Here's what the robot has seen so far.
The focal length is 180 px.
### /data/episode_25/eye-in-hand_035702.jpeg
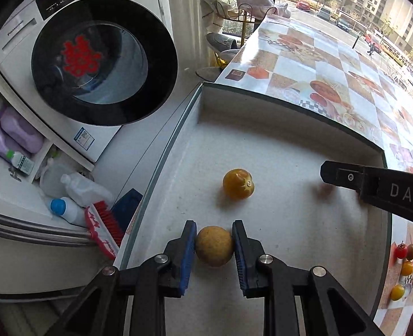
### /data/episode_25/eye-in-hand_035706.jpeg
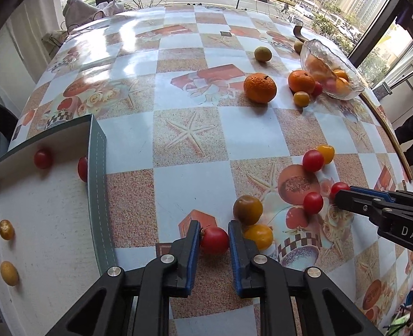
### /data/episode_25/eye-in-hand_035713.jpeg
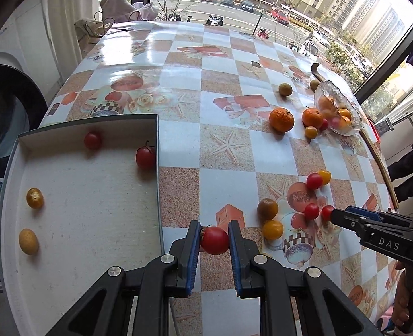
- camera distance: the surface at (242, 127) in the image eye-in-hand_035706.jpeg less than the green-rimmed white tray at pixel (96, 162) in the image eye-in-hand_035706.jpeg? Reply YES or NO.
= NO
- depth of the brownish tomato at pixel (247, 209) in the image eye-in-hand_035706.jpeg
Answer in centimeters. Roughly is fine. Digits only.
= 12
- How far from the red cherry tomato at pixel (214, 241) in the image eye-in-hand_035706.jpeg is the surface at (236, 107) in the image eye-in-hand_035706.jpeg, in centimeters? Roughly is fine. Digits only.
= 14
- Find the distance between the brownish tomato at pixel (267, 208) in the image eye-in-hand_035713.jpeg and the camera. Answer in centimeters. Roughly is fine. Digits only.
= 17
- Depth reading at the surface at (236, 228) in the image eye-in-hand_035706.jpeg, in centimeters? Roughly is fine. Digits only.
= 10
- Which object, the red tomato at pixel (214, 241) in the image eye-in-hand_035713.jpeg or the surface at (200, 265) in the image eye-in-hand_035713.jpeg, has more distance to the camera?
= surface at (200, 265) in the image eye-in-hand_035713.jpeg
